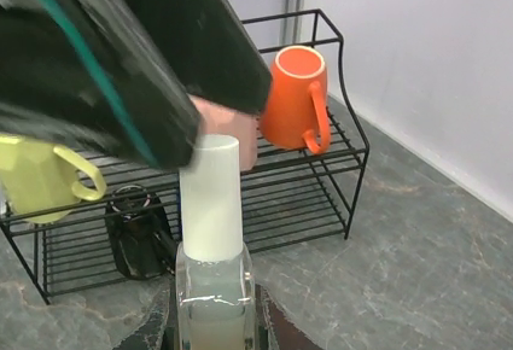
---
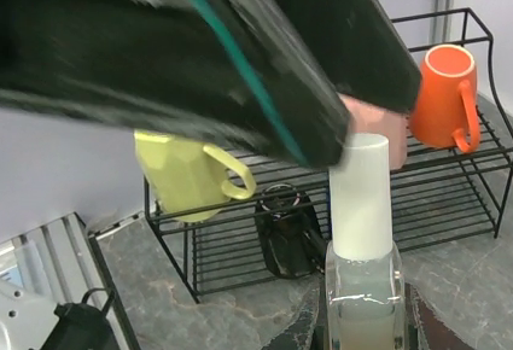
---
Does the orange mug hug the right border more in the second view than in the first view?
yes
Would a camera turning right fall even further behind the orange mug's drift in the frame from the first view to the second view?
no
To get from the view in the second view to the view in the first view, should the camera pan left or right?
right
